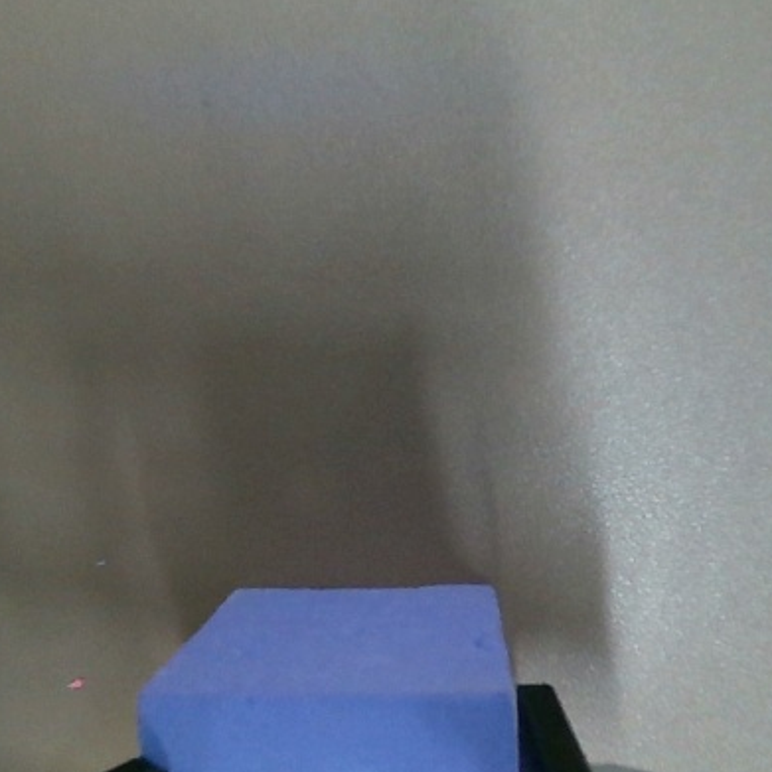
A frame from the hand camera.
How far is it from the fingertips to the purple block at (330, 729)? Report lengths in inches. Roughly is fine. Digits only.
2
